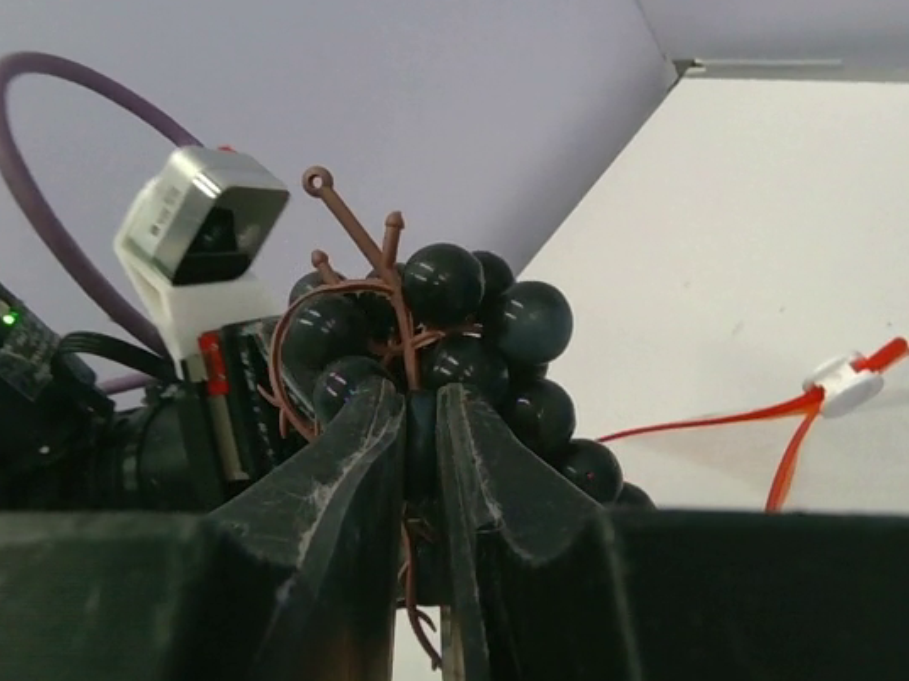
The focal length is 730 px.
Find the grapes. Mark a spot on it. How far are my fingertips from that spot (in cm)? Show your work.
Where the fingertips would meet: pixel (420, 400), depth ≈ 14.9 cm
Grapes: pixel (449, 348), depth ≈ 14.6 cm
Ahead = object depth - fingertip depth = 14.6 - 14.9 = -0.3 cm
Right of the fingertips ≈ 0.6 cm
Down from the fingertips ≈ -1.1 cm
Straight-line distance = √(ahead² + right² + down²) = √((-0.3)² + 0.6² + (-1.1)²) = 1.3 cm
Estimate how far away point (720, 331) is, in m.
0.568
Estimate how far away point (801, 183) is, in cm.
60.7
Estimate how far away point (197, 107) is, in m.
0.621
